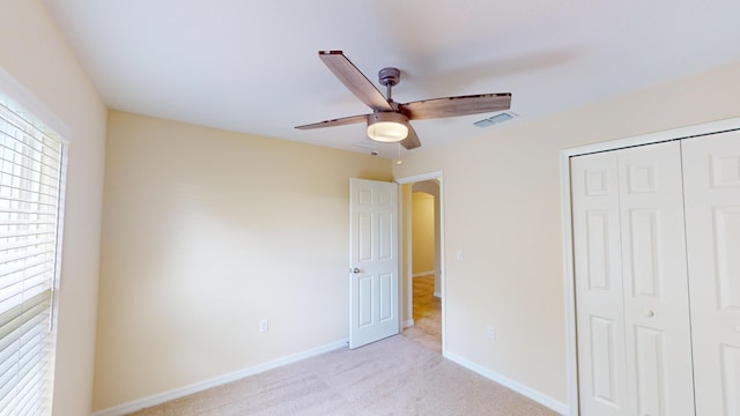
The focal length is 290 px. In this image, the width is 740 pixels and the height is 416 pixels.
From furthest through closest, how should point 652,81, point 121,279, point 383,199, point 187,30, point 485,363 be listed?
point 383,199, point 485,363, point 121,279, point 652,81, point 187,30

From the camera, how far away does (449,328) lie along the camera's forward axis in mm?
3215

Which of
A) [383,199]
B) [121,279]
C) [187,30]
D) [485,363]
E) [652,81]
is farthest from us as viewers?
[383,199]

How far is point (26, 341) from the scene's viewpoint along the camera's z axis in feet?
3.99

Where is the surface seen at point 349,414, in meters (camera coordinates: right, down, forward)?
(-0.16, 1.62, 2.28)

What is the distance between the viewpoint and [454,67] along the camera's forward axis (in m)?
1.71

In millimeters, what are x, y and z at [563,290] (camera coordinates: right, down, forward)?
(1551, 662, 2328)

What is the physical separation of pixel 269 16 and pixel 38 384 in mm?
1998

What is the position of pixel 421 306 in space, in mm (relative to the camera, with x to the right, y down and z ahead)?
(915, 1759, 5172)

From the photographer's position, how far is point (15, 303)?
1.13 m

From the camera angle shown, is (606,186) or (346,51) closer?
(346,51)

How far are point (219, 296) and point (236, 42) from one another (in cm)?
222

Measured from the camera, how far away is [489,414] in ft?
7.51

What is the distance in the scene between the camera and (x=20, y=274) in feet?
3.99

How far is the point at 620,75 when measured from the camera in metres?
1.80

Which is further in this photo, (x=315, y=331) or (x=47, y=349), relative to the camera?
(x=315, y=331)

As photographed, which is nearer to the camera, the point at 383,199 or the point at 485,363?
the point at 485,363

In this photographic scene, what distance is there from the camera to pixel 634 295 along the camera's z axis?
6.64ft

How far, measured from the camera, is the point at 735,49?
1.54m

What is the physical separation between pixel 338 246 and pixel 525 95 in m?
2.45

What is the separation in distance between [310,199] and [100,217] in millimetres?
1788

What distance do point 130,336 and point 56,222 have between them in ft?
4.44

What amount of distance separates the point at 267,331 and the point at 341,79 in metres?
2.68
